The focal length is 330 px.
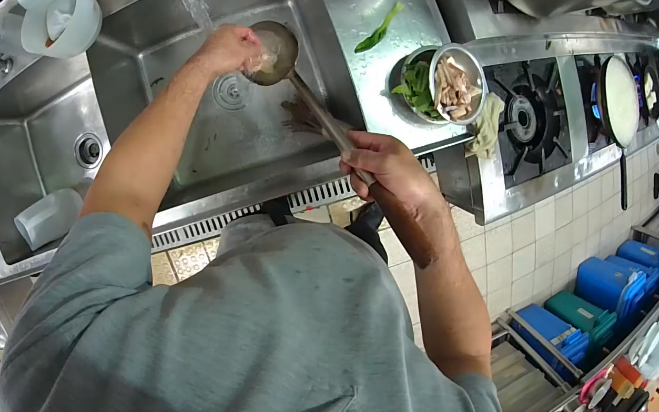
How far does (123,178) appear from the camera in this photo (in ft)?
1.05

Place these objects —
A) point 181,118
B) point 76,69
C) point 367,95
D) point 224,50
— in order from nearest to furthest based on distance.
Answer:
1. point 181,118
2. point 224,50
3. point 367,95
4. point 76,69

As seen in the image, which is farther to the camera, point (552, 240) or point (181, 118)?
point (552, 240)

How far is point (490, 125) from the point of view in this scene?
0.67 meters

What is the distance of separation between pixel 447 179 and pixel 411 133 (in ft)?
1.23

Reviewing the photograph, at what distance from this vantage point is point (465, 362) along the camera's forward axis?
373 mm

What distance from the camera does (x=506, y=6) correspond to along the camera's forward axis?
21.32 inches

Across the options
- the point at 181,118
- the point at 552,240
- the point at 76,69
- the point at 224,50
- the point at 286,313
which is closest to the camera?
the point at 286,313

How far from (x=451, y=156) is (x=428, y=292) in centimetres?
55.7

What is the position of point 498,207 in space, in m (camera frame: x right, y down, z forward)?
(0.447, 0.006, 0.771)

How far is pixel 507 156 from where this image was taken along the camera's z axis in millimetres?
732

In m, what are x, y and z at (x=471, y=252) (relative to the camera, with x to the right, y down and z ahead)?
(0.904, 0.290, 1.900)

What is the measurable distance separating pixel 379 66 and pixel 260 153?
0.44 metres

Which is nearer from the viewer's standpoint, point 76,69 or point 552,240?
point 76,69

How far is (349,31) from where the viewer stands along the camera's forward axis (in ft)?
1.89

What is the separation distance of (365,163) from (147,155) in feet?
0.89

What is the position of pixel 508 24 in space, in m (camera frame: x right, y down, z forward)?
(0.424, -0.398, 0.566)

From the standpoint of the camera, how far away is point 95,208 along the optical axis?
289 millimetres

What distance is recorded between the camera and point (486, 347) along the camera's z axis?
390 mm

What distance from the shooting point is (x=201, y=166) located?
90.7 cm

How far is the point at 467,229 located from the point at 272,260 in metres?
1.79

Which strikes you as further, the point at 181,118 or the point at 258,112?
the point at 258,112

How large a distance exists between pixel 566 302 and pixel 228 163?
8.892 ft
